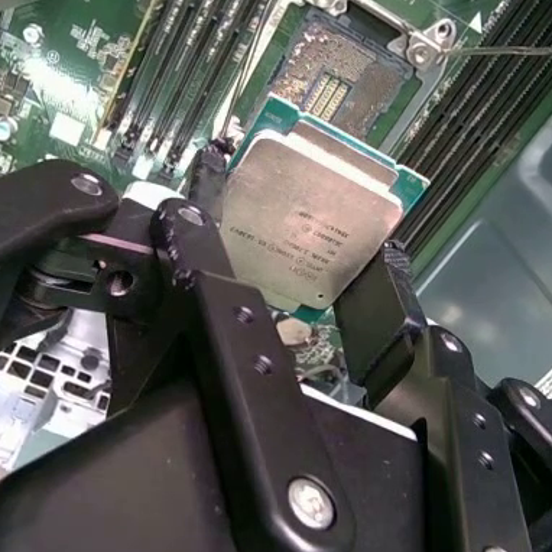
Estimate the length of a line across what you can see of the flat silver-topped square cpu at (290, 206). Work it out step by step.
True span ≈ 4.4 cm
Edges: (228, 171), (374, 255)
Apparent span = √((374 - 228)² + (255 - 171)²) = 168 px
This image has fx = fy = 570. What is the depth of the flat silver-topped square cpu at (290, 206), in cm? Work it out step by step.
Distance = focal length × true span / apparent span = 570 × 4.4 / 168 = 14.9 cm
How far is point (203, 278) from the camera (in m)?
0.09
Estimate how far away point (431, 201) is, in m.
0.27
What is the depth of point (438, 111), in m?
0.25
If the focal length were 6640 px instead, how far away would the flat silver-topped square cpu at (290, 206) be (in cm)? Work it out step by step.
Distance = focal length × true span / apparent span = 6640 × 4.4 / 168 = 173.9 cm
